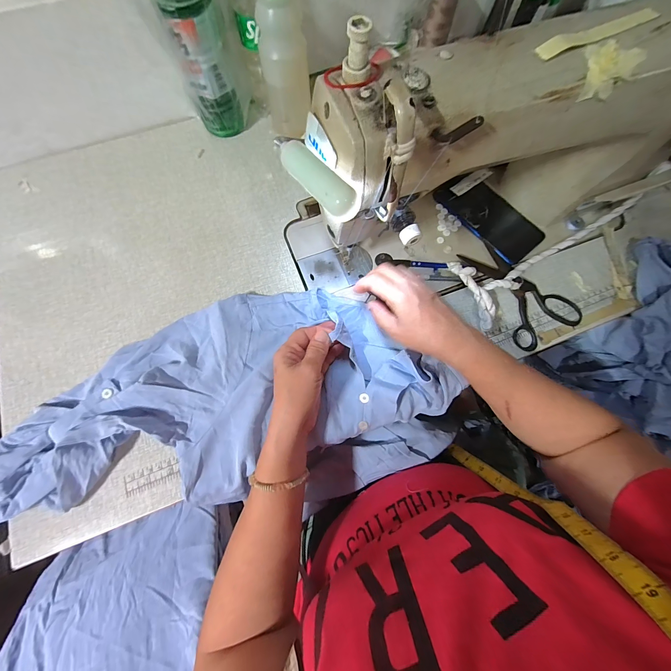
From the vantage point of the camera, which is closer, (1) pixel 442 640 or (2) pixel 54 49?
(1) pixel 442 640

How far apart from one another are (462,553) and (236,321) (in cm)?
32.3

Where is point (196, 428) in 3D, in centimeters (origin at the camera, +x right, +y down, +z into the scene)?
(-15.8, 10.5, 33.4)

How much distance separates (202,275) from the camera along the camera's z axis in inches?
15.56

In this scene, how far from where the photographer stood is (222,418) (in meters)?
0.34

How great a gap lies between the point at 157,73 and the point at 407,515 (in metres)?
0.65

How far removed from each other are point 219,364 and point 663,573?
0.40m

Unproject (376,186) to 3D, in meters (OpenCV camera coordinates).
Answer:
(0.032, -0.116, 0.228)

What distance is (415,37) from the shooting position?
0.48 metres

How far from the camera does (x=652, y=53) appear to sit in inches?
8.74

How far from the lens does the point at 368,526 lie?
1.060ft

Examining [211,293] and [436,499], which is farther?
[211,293]

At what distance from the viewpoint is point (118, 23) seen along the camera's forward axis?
35.0cm

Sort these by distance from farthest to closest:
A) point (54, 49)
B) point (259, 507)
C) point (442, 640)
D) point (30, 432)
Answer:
point (54, 49) > point (30, 432) > point (259, 507) > point (442, 640)

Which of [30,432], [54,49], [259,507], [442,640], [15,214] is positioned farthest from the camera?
[15,214]

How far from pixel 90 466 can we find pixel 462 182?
23.13 inches

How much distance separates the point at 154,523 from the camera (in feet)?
1.57

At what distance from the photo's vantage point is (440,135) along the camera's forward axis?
205mm

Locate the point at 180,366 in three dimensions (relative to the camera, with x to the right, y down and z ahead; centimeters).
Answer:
(-18.4, 3.6, 34.8)

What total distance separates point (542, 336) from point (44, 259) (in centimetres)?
66.8

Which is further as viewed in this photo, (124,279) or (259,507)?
(124,279)

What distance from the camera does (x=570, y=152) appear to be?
322 mm

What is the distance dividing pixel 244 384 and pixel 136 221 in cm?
29.2
